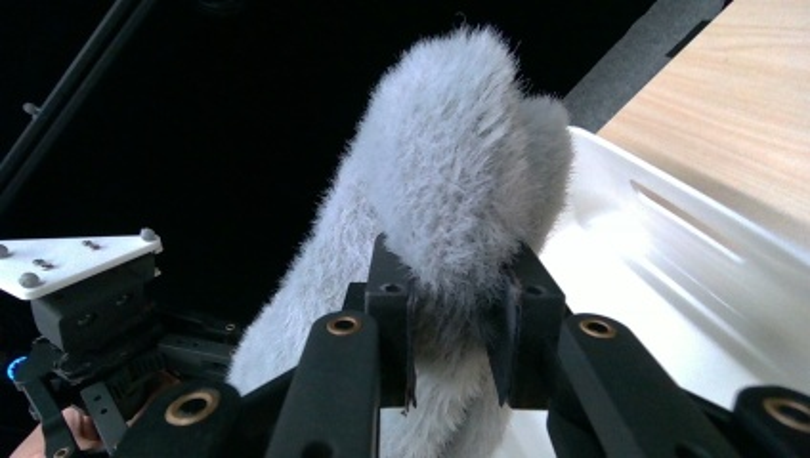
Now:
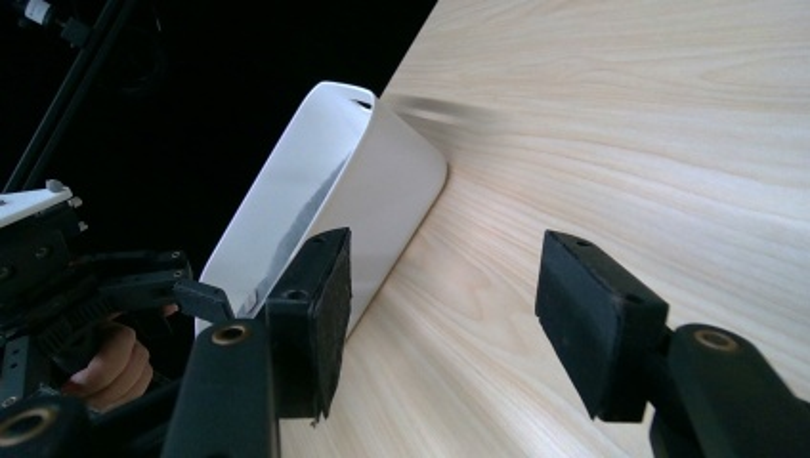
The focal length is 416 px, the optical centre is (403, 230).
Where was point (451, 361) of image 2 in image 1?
out of view
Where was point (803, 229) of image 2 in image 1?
out of view
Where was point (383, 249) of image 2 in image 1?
out of view
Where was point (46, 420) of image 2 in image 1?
on the gripper
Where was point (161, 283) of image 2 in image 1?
moved
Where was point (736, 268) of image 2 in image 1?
out of view
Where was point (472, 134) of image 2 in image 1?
out of view
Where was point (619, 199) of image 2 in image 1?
out of view
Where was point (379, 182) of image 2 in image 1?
out of view
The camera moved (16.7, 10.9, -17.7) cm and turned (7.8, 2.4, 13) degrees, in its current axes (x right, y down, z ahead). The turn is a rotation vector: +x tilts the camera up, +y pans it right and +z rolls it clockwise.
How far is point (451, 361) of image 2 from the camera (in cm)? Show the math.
Match in image 1: out of view, so can't triangulate
Estimated depth ≈ 27.6 cm
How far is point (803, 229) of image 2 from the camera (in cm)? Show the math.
Match in image 1: out of view, so can't triangulate
Estimated depth ≈ 16.9 cm
